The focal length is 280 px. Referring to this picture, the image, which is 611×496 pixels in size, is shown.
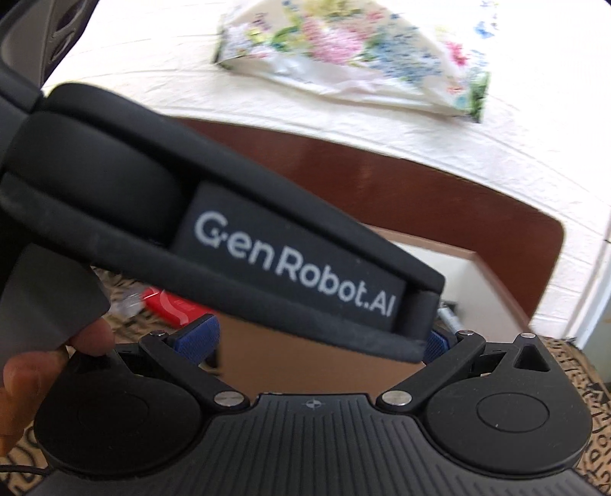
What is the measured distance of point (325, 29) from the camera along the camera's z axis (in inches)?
13.18

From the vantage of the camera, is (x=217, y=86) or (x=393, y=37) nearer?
(x=393, y=37)

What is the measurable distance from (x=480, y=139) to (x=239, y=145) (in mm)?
404

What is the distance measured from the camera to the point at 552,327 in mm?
486

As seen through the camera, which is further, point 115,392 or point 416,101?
point 416,101

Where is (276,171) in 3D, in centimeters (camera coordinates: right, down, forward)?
(-5.9, -11.9, 43.4)

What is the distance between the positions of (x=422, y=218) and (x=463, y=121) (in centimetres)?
18.4

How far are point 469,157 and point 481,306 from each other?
245 millimetres

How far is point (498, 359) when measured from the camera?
73mm

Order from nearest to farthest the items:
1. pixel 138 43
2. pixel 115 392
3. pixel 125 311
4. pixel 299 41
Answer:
pixel 115 392, pixel 125 311, pixel 299 41, pixel 138 43

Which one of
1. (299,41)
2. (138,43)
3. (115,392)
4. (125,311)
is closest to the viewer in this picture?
(115,392)

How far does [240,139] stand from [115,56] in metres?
0.41

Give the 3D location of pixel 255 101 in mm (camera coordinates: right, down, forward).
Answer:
(-98, -242, 426)

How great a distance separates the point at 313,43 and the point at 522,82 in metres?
0.38

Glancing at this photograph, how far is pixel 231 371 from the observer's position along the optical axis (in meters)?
0.23

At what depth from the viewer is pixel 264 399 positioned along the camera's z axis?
5.7cm

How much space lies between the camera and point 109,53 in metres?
0.40

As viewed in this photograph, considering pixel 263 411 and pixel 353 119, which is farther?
pixel 353 119

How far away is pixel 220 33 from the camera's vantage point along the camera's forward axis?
34.6cm

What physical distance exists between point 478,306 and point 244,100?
0.49 m

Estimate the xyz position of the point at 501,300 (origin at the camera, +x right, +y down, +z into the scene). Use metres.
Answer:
(0.234, 0.067, 0.296)

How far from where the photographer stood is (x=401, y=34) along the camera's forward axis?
1.009ft

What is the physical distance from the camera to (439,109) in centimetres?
37.3
